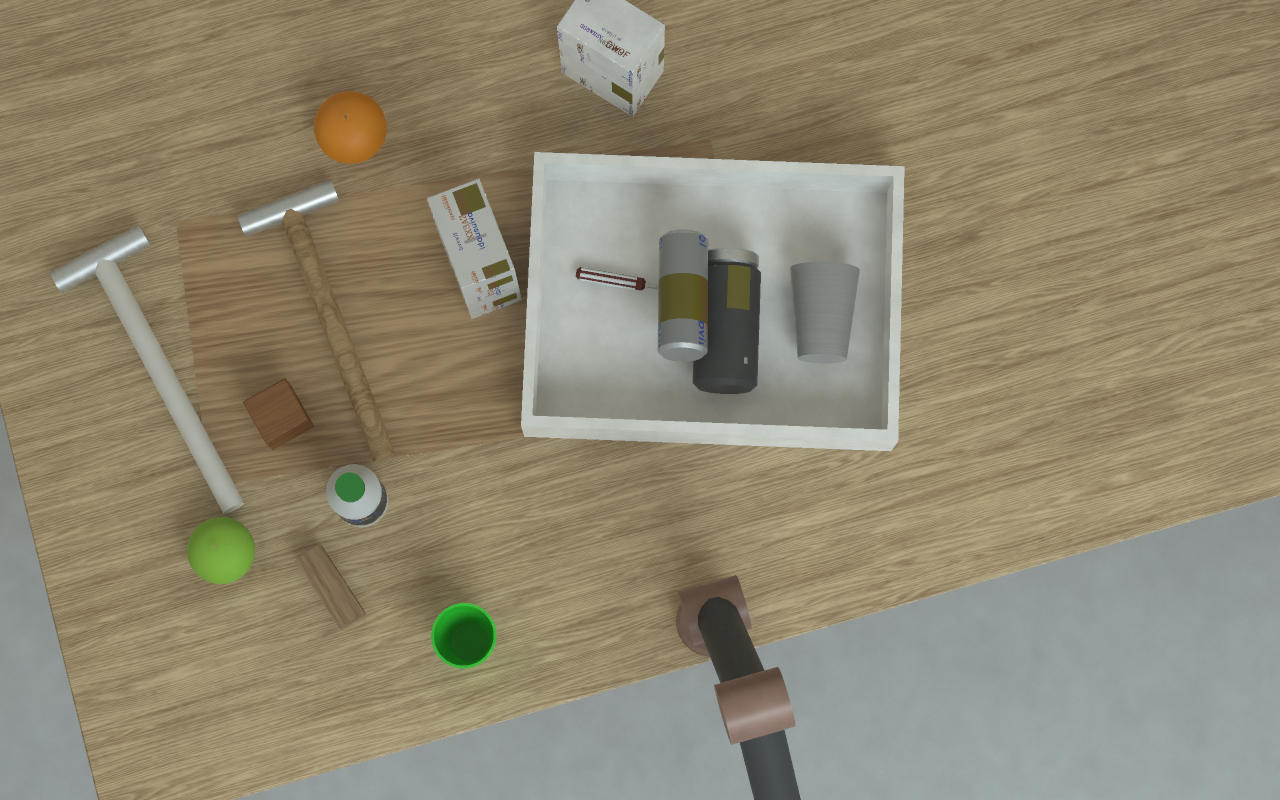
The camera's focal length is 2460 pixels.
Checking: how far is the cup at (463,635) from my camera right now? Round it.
2.6 m
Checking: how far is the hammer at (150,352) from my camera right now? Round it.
2.7 m
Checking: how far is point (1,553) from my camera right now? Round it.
3.4 m
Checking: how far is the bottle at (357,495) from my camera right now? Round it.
2.6 m
